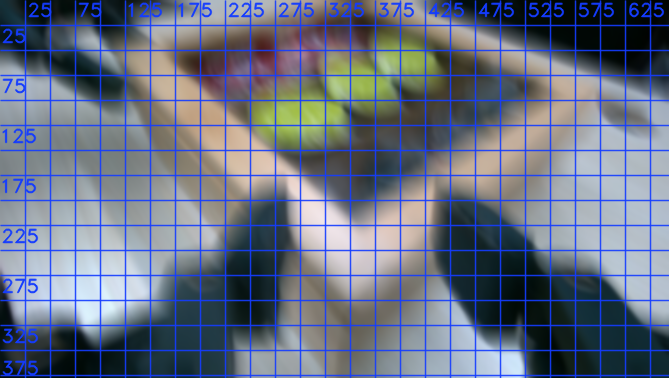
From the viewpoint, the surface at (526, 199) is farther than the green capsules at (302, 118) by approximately 0.074 m.
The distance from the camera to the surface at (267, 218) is 0.079 m.
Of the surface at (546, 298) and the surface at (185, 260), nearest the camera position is the surface at (546, 298).
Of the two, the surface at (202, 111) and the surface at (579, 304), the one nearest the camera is the surface at (579, 304).
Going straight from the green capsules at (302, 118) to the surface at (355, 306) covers 0.110 m.
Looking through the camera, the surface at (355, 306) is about 0.112 m away.
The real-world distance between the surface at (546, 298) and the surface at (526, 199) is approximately 0.227 m.
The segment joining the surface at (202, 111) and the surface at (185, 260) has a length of 0.098 m.
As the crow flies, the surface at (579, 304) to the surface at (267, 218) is 0.061 m.
